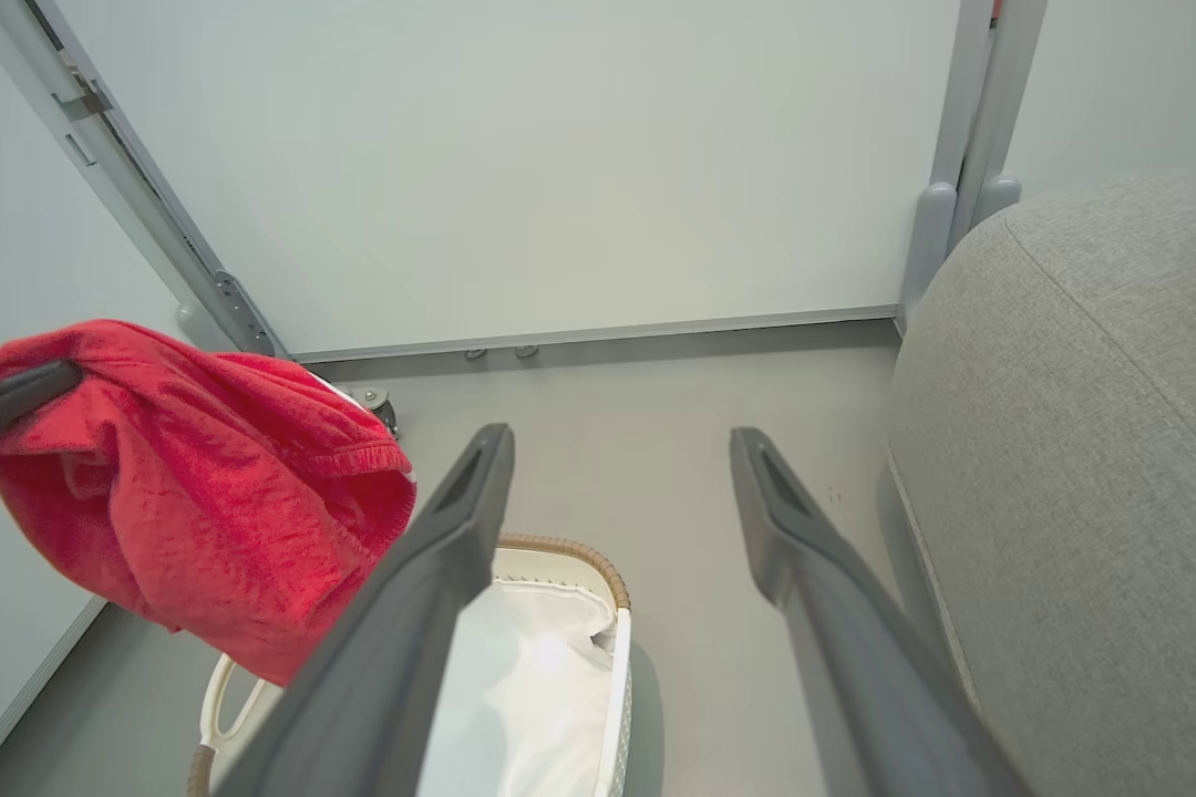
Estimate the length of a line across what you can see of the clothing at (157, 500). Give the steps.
Real span ≈ 10.6 cm
Opposite edges: (108, 598), (232, 353)
Span in pixels = √((232 − 108)² + (598 − 353)²) = 275 px
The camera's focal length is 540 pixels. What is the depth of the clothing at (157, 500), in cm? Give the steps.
Distance from the camera = focal length × real span / span in pixels = 540 × 10.6 / 275 = 20.8 cm
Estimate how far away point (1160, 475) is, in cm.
21.4
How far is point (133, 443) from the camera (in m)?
0.20
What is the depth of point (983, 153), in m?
0.57
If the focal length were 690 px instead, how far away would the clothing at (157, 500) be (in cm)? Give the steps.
Distance from the camera = focal length × real span / span in pixels = 690 × 10.6 / 275 = 26.6 cm
